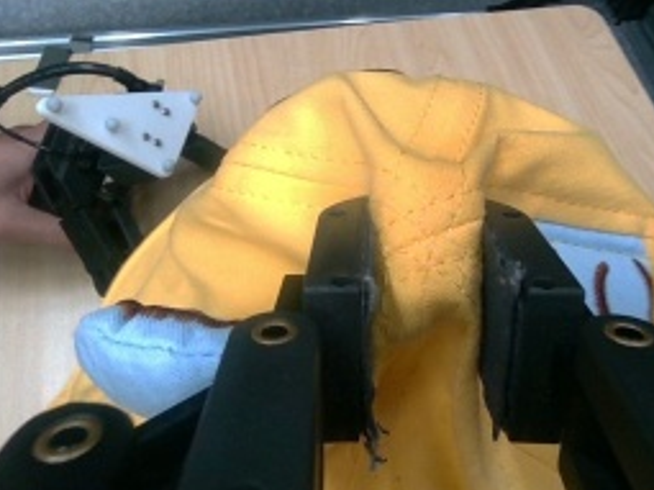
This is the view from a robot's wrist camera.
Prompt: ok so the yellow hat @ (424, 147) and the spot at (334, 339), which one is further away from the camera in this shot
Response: The yellow hat @ (424, 147)

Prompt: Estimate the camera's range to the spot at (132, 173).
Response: 12.5 inches

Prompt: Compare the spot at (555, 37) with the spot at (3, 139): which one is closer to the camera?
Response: The spot at (3, 139)

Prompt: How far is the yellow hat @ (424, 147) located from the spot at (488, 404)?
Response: 2.2 inches

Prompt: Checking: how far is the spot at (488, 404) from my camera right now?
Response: 3.4 inches

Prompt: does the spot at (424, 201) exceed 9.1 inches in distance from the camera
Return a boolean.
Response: False

